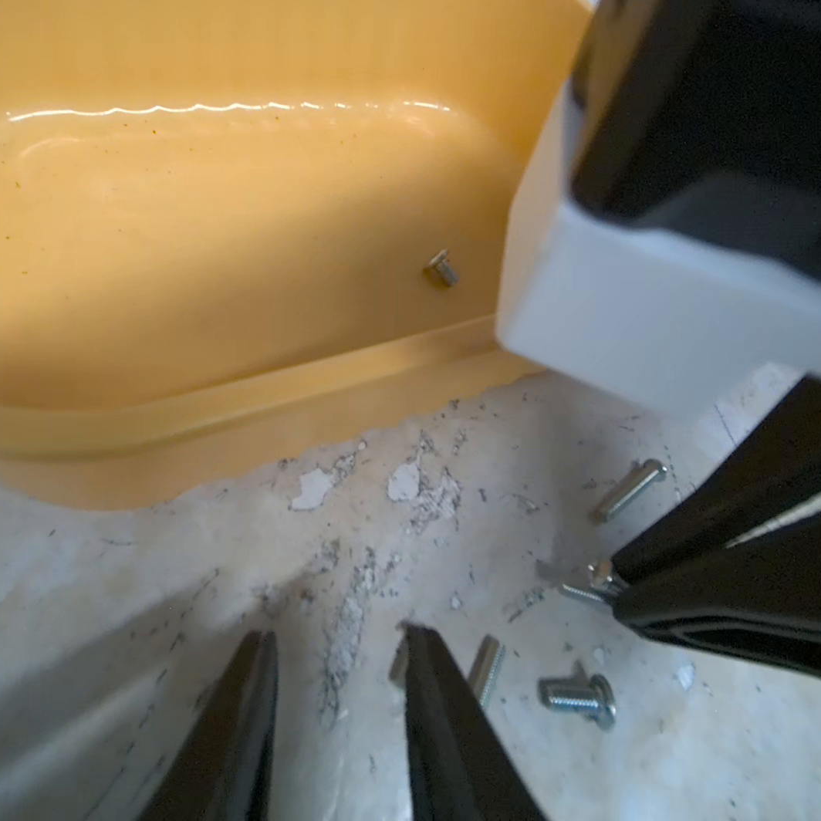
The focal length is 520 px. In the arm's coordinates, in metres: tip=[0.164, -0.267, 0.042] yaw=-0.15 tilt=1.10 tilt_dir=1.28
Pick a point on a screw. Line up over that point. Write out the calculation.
Screw: at (582, 694)
Going straight down, the gripper lands at: (312, 672)
Error right in the picture ≈ 0.071 m
Error up in the picture ≈ -0.002 m
Picture right, in the arm's axes = (cos(yaw), sin(yaw)) = (cos(-0.15), sin(-0.15)) = (0.989, -0.149)
Picture up, in the arm's axes = (-sin(yaw), cos(yaw)) = (0.149, 0.989)
Move = error right * picture right + error up * picture up = 0.071 * (0.989, -0.149) + (-0.002) * (0.149, 0.989) = (0.070, -0.013) m
New position = tip + move = (0.164, -0.267) + (0.070, -0.013) = (0.234, -0.280) m
Length of the move = sqrt(0.070^2 + (-0.013)^2) = 0.071 m
Lined up before the move (within 0.02 m)? 0.071 >= 0.02, so no
